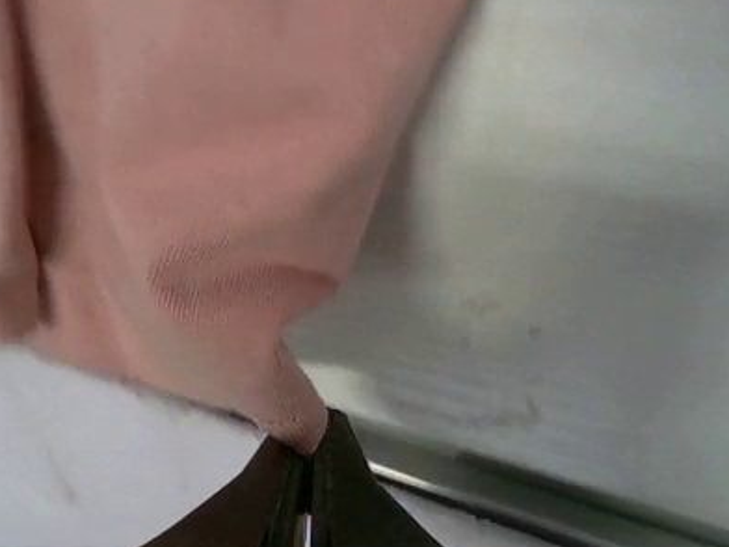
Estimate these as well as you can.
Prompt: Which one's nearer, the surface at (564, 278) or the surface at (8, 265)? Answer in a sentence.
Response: Comparing the surface at (564, 278) with the surface at (8, 265), the nearer to the camera is the surface at (564, 278).

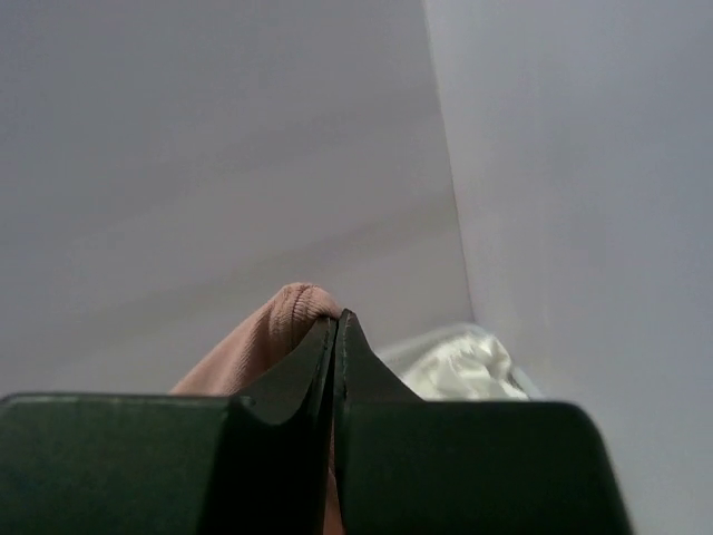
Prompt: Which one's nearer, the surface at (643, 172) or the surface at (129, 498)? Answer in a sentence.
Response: Comparing the surface at (643, 172) with the surface at (129, 498), the nearer to the camera is the surface at (129, 498).

